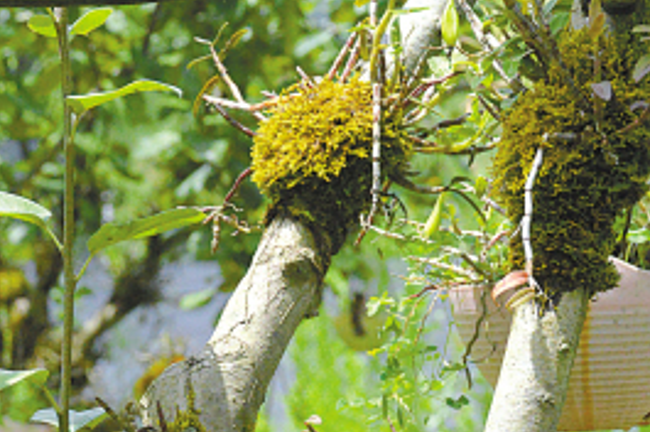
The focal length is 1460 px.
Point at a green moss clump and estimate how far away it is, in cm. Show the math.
Position in the image: (577, 163)
Opposite edges: (555, 295), (602, 38)
Size in pixels = sqrt((602 - 555)^2 + (295 - 38)^2) = 261 px
Physical size ≈ 20.8 cm
Distance from the camera = focal length * physical size / size in pixels = 1460 * 20.8 / 261 = 116.4 cm
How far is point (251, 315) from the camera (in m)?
1.255
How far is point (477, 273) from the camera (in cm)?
133.5
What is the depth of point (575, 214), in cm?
117.5
